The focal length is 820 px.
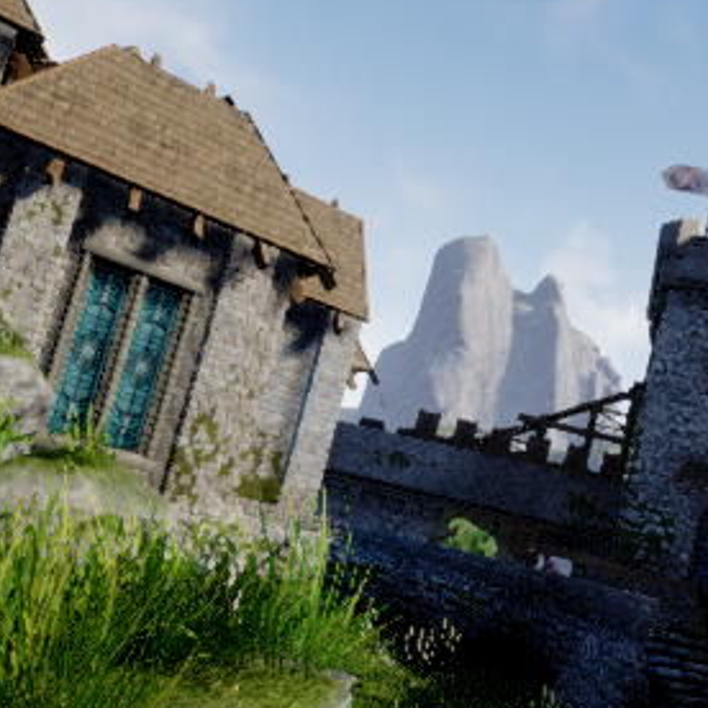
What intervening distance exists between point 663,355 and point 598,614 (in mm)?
25684

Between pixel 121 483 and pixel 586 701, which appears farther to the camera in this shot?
pixel 586 701

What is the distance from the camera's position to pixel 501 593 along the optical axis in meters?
17.6

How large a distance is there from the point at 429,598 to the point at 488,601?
4.49 feet

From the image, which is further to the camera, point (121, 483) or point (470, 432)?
point (470, 432)

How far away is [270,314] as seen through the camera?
60.1 feet

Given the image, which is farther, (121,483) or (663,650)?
(663,650)

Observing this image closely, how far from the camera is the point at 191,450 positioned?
17152mm

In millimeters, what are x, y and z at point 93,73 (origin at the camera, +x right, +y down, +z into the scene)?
(-4922, -5380, 18103)

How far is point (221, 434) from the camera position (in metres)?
17.5

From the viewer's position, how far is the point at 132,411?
17079 mm

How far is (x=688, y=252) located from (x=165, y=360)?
29.9m

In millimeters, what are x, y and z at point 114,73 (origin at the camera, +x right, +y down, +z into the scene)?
(-4630, -5514, 18471)

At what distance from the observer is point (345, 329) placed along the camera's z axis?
22.2m

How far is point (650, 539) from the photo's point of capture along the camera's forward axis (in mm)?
36271

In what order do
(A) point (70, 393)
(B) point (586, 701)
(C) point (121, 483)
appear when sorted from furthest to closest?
(A) point (70, 393), (B) point (586, 701), (C) point (121, 483)

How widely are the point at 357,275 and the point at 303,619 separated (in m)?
19.1

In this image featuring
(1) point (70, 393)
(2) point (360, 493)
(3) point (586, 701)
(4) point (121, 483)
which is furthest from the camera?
(2) point (360, 493)

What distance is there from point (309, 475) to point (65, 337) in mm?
7343

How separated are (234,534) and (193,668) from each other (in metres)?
13.8

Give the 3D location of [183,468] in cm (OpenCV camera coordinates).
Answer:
(-329, 239, 1707)

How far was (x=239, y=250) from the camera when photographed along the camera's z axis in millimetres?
17924

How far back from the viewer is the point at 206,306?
1774 cm
